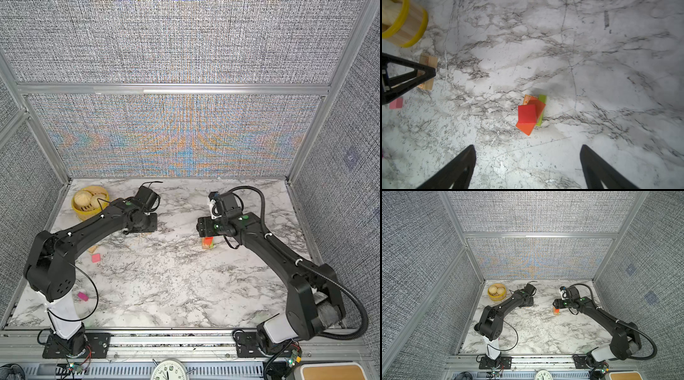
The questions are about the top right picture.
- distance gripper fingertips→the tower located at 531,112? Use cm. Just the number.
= 8.1
